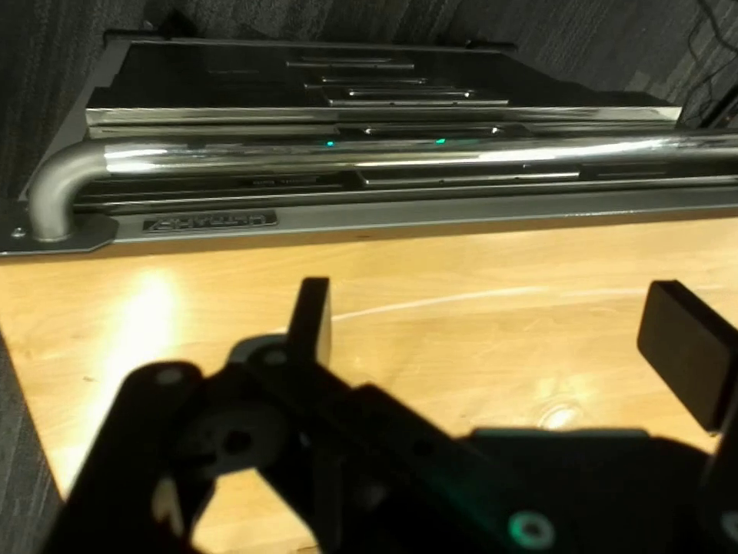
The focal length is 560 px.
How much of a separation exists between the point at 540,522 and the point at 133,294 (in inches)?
13.86

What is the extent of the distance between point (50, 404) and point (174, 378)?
0.358 m

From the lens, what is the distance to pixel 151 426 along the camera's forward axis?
0.307ft

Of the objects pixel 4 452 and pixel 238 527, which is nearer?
pixel 238 527

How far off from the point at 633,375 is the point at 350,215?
345 mm

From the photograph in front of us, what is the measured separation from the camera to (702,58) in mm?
1317

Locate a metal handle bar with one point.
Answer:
(455, 151)

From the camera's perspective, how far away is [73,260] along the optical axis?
35.1cm

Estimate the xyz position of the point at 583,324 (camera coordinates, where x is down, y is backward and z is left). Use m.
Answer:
(0.042, -0.494, -0.189)

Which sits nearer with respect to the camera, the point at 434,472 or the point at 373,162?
the point at 434,472

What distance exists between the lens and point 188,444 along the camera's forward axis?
0.098 metres

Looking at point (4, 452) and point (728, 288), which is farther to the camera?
point (4, 452)

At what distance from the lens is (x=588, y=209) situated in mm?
440

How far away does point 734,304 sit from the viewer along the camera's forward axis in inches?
20.90

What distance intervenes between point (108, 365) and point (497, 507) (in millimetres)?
383

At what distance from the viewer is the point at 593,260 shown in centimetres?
45.6

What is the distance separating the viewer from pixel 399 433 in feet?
0.279

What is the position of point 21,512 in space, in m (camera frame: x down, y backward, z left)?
(0.677, -1.636, 0.994)
